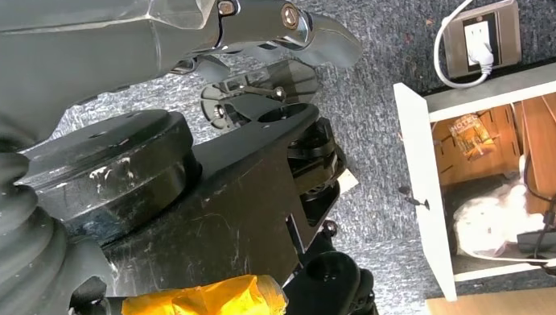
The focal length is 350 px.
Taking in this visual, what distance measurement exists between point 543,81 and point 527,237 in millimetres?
276

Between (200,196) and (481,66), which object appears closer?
(200,196)

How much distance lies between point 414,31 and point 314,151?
0.450m

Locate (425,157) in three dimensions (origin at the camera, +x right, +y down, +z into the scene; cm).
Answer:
(24.9, 0.0, 59.5)

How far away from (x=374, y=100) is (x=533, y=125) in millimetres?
264

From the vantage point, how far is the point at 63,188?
0.145 metres

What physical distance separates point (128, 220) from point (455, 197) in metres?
0.651

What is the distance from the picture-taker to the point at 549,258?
24.32 inches

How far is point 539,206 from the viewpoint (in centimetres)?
61.5

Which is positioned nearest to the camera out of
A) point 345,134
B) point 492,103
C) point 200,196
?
point 200,196

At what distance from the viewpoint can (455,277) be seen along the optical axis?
0.662m

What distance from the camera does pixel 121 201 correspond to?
0.159 m

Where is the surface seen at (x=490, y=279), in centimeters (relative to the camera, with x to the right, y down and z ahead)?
(47.7, 27.5, 79.6)

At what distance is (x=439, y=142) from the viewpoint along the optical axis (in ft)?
2.167

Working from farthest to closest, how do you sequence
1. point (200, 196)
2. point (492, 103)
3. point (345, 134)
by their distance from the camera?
1. point (345, 134)
2. point (492, 103)
3. point (200, 196)

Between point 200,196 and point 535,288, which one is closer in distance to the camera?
point 200,196

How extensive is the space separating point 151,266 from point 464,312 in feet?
2.703

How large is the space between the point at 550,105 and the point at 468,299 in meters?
0.471

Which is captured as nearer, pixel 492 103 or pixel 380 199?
pixel 492 103

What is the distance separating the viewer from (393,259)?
0.814 meters

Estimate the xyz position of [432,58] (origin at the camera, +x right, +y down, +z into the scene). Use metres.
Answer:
(0.280, -0.180, 0.631)

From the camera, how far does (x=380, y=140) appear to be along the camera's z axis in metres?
0.705

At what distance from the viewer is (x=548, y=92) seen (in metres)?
0.520
